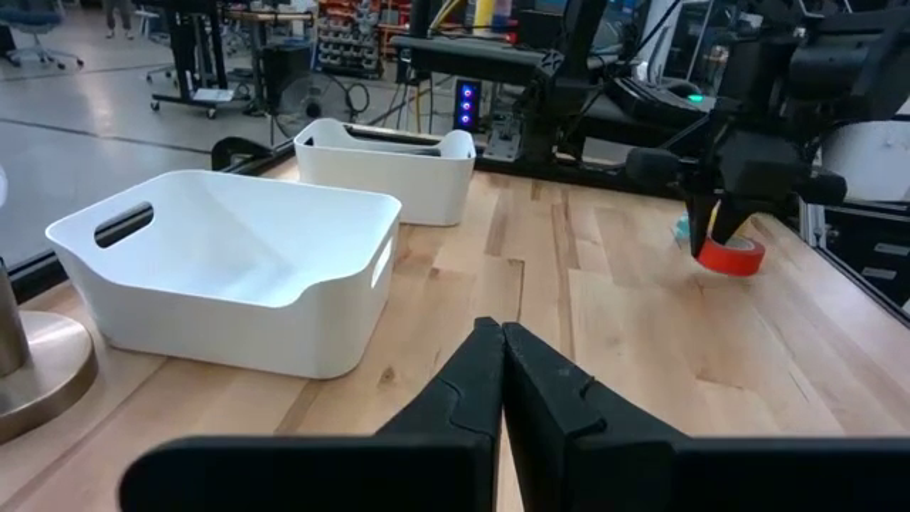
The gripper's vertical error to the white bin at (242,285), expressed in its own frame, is 9.2 cm down.
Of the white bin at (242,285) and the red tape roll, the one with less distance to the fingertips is the white bin.
